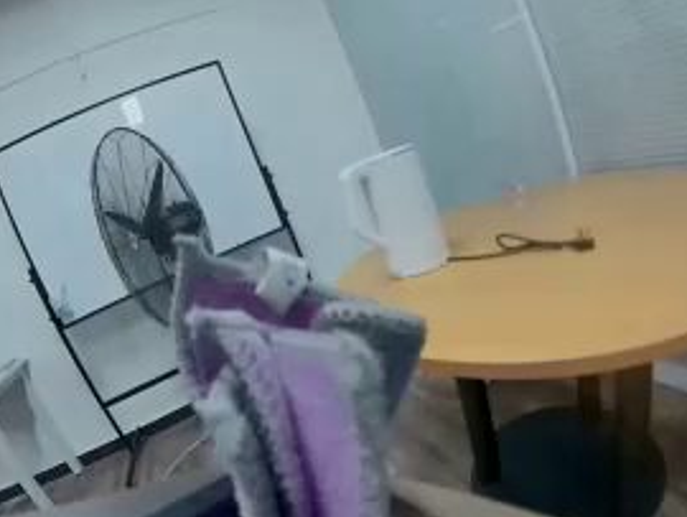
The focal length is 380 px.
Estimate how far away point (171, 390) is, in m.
2.18
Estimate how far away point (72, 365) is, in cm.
196.6
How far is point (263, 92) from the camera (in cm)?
208.5
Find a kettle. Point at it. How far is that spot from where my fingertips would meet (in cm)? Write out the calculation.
Where the fingertips would meet: at (278, 455), depth ≈ 10.7 cm
Kettle: at (393, 210), depth ≈ 74.8 cm
Forward = object depth - fingertip depth = 74.8 - 10.7 = 64.1 cm
Right of the fingertips ≈ 18.9 cm
Down from the fingertips ≈ -18.3 cm
Total distance = √(forward² + right² + down²) = √(64.1² + 18.9² + (-18.3)²) = 69.3 cm
